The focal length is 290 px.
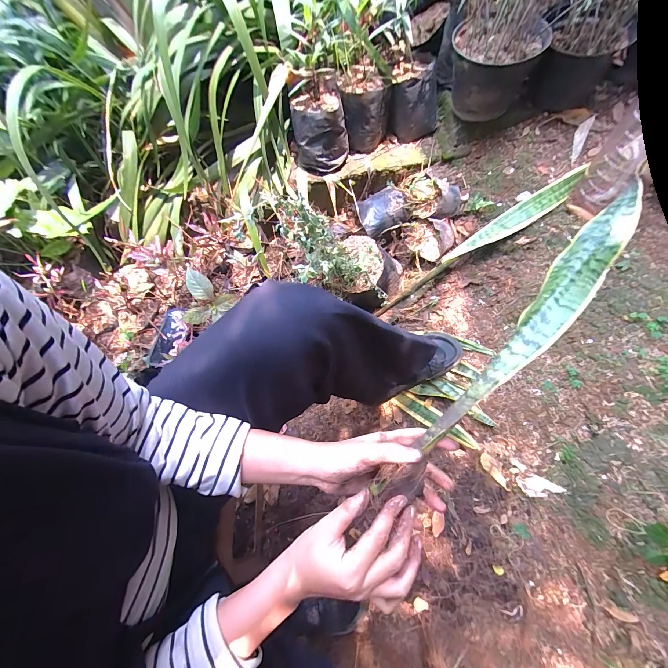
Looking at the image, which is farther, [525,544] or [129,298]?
[129,298]

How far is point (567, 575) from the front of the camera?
0.49 m

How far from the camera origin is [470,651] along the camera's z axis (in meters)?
0.48

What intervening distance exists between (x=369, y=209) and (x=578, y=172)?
1.448 feet

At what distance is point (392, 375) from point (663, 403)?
436mm

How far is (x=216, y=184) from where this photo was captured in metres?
0.75

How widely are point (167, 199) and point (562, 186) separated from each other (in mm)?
938

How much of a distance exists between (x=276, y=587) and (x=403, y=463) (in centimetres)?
16.9

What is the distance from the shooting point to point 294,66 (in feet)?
2.10

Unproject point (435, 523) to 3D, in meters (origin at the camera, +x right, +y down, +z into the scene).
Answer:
(0.203, 0.381, 0.585)

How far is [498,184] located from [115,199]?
0.96 metres

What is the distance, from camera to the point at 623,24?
55.4 cm

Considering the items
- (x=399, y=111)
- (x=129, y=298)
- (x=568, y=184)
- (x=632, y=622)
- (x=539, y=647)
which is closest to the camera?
(x=632, y=622)

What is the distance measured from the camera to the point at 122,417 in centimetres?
26.5

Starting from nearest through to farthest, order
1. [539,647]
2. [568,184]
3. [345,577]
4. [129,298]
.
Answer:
[345,577], [539,647], [568,184], [129,298]

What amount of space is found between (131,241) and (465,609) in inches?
41.36

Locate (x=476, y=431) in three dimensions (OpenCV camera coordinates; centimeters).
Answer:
(30.3, 20.6, 61.8)

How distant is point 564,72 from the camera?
0.60 metres

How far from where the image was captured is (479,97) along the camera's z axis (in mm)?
628

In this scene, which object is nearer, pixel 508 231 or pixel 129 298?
pixel 508 231

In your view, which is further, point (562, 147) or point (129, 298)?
point (129, 298)

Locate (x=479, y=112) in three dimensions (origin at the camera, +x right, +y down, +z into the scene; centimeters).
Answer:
(33.0, -50.3, 66.3)

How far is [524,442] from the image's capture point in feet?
1.87
